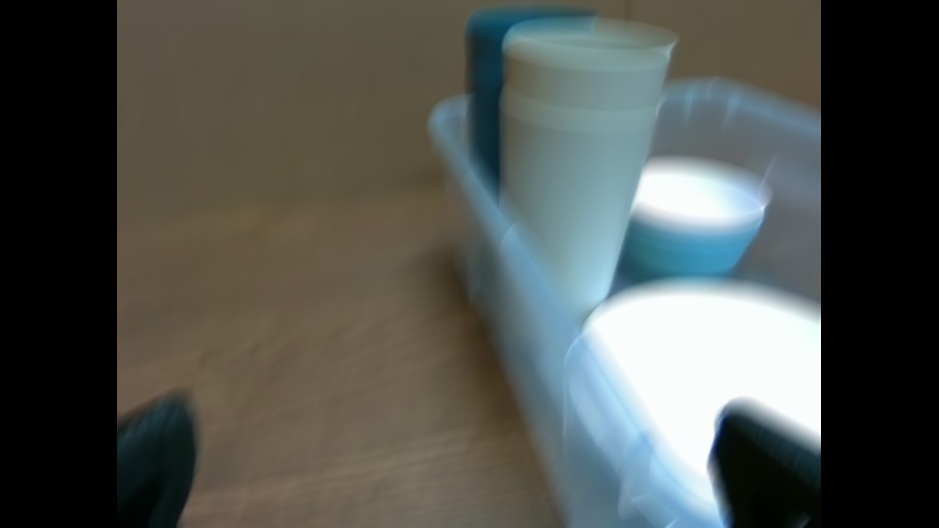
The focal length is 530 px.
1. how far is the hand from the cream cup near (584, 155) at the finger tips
Approximately 0.211 metres
